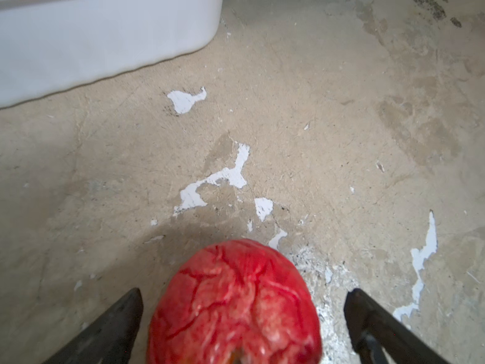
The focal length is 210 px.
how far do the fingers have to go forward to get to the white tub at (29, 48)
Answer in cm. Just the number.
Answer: 5.8
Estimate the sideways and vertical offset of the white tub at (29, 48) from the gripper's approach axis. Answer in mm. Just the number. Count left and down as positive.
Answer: [107, -97]
